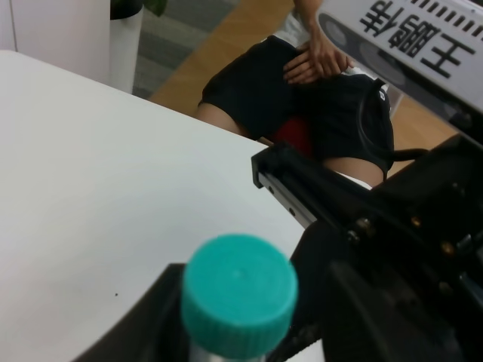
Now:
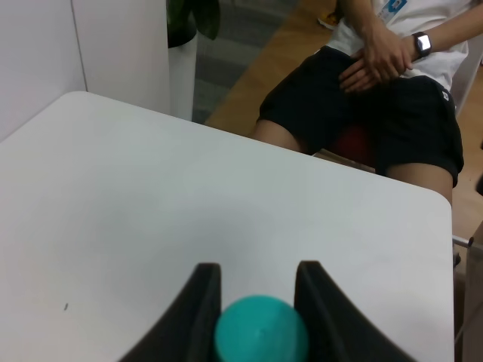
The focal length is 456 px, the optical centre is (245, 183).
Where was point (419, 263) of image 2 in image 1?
hidden
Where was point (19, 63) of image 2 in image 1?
out of view
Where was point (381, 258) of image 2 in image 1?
hidden
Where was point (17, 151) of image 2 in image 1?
out of view
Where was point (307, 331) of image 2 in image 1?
on the gripper
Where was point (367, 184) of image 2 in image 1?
hidden
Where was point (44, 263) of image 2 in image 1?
out of view
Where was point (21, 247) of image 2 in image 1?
out of view
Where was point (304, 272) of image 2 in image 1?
on the gripper
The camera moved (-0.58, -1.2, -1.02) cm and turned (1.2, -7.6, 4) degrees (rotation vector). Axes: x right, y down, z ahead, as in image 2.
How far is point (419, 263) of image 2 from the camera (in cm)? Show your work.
In image 1: hidden, so can't triangulate
Depth by eye: about 40.7 cm
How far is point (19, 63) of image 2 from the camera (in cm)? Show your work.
In image 1: out of view, so can't triangulate
Depth by eye: about 46.1 cm
